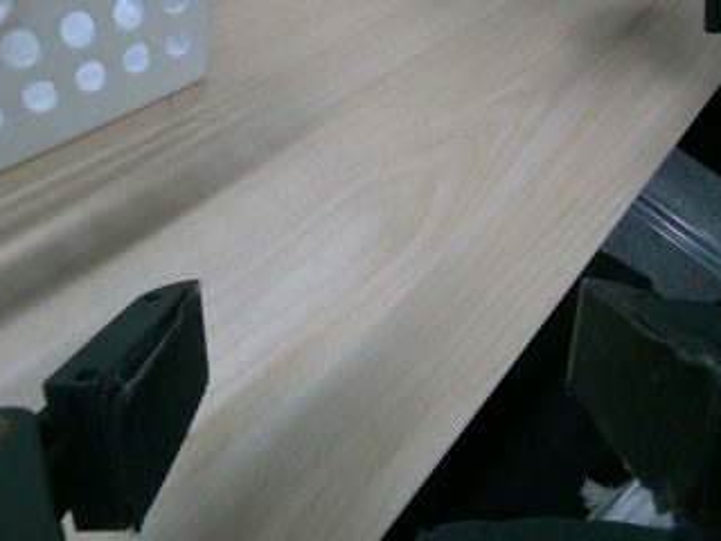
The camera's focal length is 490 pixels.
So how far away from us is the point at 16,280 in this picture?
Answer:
about 0.126 m
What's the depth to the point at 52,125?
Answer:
about 0.140 m
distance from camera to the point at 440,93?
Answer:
about 0.203 m
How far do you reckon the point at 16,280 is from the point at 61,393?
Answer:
about 0.085 m
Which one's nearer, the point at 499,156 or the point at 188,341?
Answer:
the point at 188,341
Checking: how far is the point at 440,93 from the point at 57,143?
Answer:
about 0.142 m
